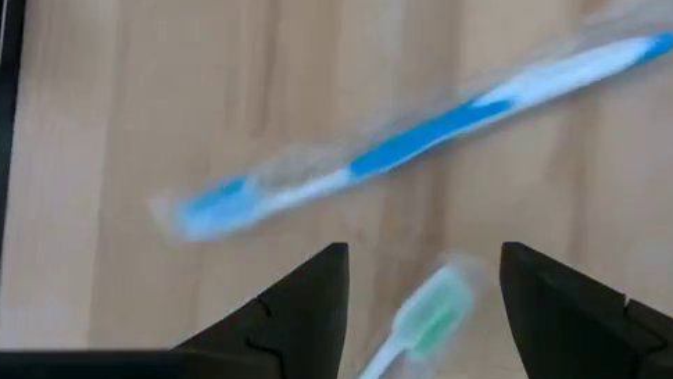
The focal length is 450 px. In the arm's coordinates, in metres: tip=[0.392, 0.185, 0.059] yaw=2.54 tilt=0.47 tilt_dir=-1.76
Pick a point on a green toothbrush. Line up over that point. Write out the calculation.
Green toothbrush: pixel (407, 344)
Going straight down, the gripper lands at: (438, 245)
Offset right in the picture ~ -0.011 m
Offset up in the picture ~ -0.035 m
Picture right, in the arm's axes = (cos(yaw), sin(yaw)) = (cos(2.54), sin(2.54)) = (-0.824, 0.566)
Picture up, in the arm's axes = (-sin(yaw), cos(yaw)) = (-0.566, -0.824)
Move = offset right * picture right + offset up * picture up = -0.011 * (-0.824, 0.566) + (-0.035) * (-0.566, -0.824) = (0.029, 0.023) m
New position = tip + move = (0.392, 0.185) + (0.029, 0.023) = (0.421, 0.208) m
Length of the move = sqrt(0.029**2 + 0.023**2) = 0.037 m
Lined up before the move (within 0.02 m)? 0.037 >= 0.02, so no
